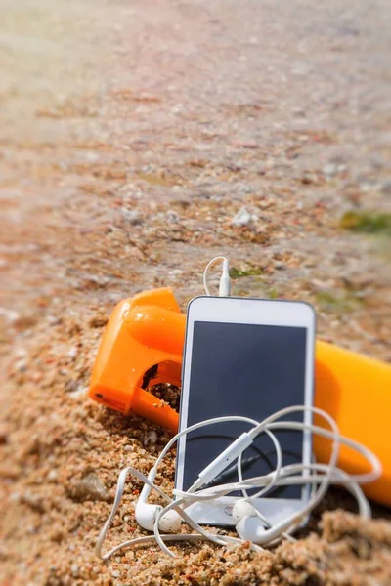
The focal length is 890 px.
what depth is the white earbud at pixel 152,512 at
0.496 m
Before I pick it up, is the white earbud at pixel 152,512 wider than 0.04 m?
no
